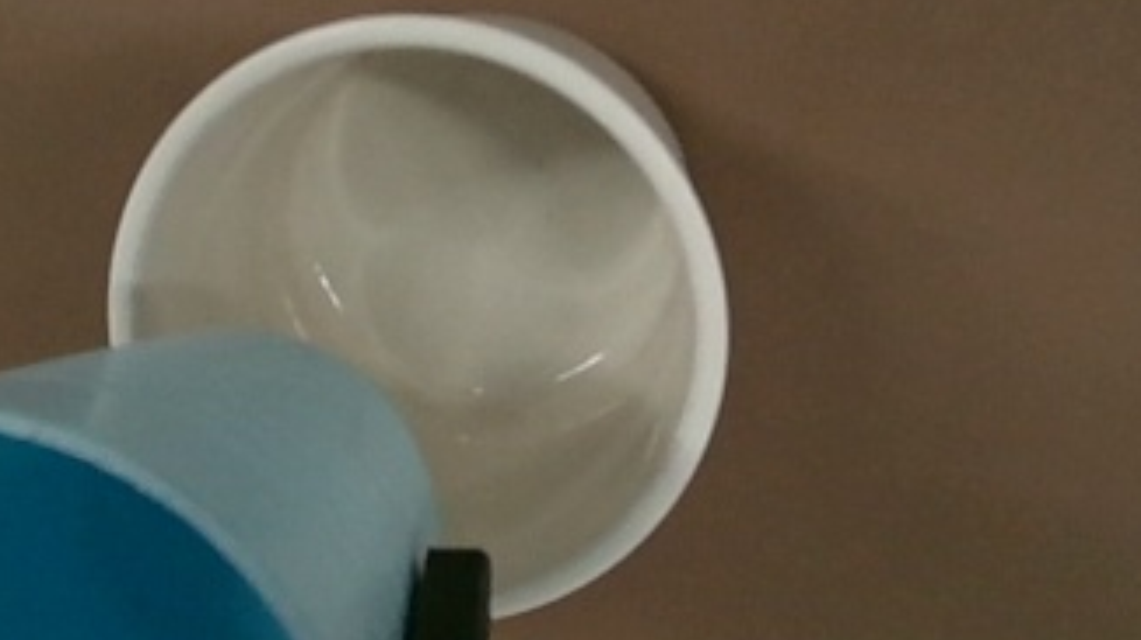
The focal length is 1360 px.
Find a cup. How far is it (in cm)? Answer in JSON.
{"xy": [453, 201], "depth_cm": 28.3}
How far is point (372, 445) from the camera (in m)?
0.17
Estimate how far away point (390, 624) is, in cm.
13.6
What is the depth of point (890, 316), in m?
0.28
